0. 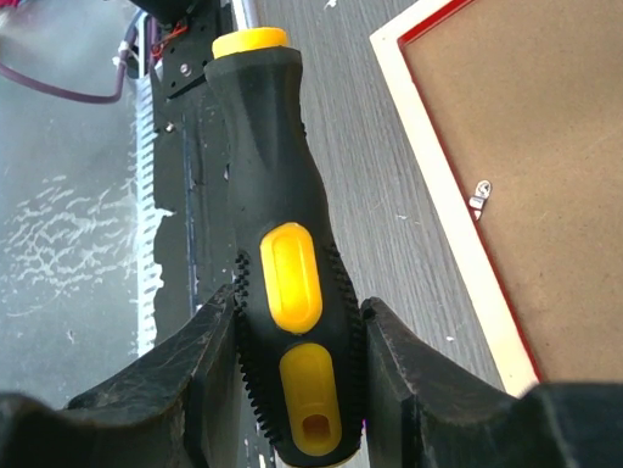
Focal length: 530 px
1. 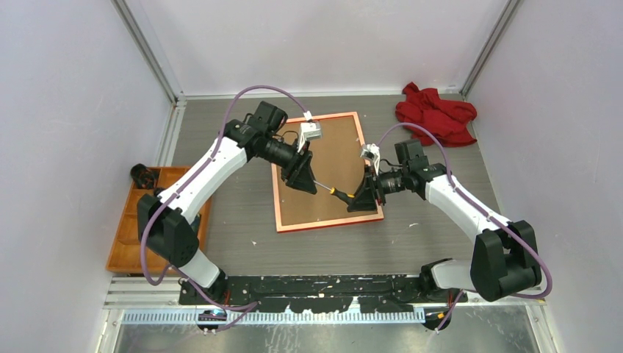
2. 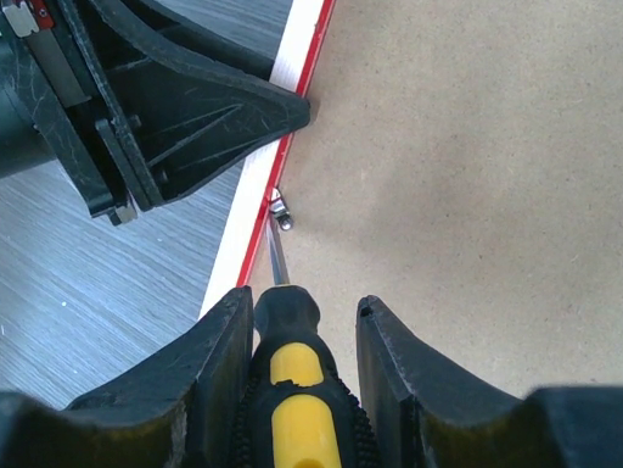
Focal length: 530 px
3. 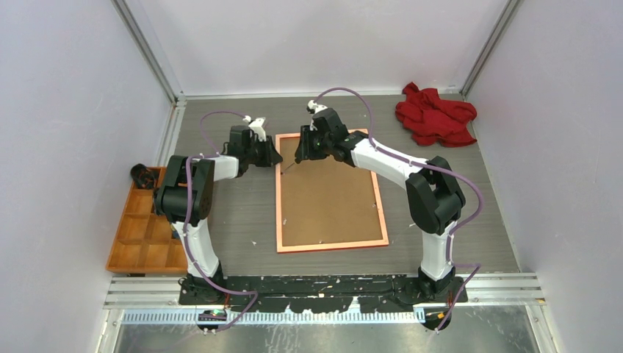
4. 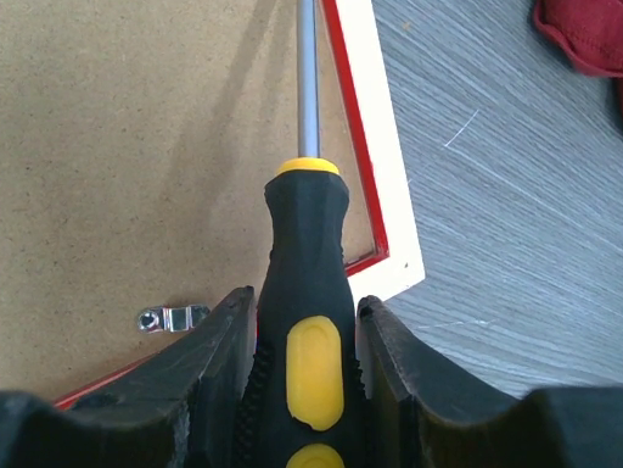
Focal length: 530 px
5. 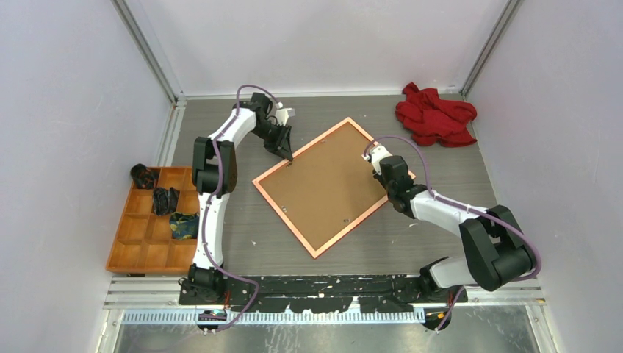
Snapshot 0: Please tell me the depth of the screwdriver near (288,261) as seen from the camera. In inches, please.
About 4.4 inches.

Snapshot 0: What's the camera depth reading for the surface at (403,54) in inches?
I'd say 13.1 inches.

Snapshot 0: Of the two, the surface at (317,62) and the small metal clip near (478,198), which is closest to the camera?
It's the small metal clip near (478,198).

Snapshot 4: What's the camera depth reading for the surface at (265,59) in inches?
Close to 7.2 inches.

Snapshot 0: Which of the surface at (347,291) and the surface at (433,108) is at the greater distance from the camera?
It would be the surface at (433,108).

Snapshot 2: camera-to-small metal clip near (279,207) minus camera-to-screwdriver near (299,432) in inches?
6.5 inches farther.

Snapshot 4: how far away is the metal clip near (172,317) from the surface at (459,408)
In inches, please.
4.7 inches or so.

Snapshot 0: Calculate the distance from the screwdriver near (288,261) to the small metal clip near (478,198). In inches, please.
Best guess: 7.5 inches.

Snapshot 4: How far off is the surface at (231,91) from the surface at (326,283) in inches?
About 3.3 inches.

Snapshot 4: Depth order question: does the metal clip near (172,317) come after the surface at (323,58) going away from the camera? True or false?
false

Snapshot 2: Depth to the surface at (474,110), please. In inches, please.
I'd estimate 8.6 inches.

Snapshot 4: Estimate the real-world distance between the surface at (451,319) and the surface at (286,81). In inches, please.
Close to 5.5 inches.

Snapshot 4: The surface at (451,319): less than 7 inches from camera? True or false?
false

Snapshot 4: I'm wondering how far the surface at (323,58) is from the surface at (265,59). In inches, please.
Around 1.1 inches.

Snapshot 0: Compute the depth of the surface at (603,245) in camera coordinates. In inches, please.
9.4 inches from the camera.

